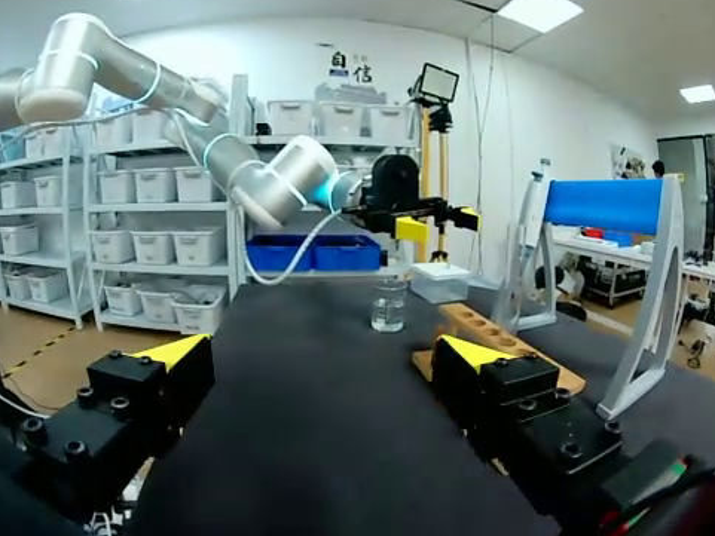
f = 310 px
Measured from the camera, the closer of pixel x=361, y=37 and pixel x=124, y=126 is pixel x=124, y=126.
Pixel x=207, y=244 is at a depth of 181 cm.
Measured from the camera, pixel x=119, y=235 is 167 cm away.
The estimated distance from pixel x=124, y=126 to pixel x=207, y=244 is 106 cm.
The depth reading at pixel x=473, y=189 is 263 cm.
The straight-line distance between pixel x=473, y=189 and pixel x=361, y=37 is 167 cm.
